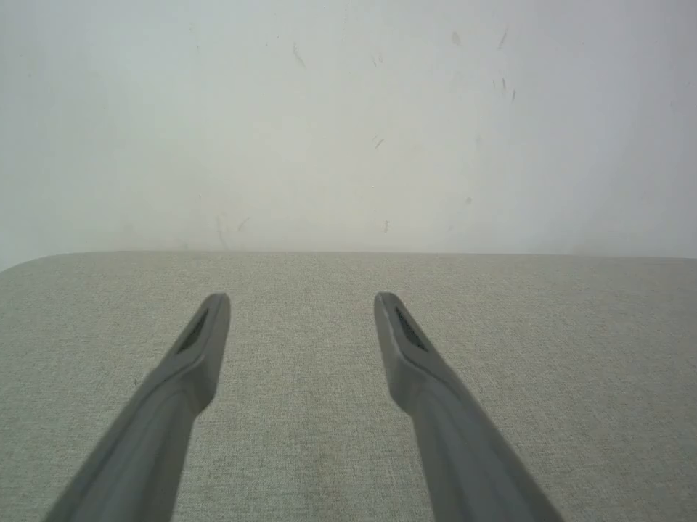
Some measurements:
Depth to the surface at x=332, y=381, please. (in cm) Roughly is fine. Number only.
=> 25
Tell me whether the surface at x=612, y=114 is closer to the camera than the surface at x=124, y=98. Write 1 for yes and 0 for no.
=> 0
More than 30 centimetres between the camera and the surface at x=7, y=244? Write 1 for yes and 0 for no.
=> 1
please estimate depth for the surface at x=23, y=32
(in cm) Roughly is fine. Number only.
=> 40
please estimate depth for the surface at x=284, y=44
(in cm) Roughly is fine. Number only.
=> 45
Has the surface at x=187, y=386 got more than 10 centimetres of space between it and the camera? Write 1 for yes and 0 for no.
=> 0
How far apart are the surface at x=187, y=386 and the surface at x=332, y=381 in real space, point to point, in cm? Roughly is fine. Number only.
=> 19
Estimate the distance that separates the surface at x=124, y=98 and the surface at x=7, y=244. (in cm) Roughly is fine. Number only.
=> 32
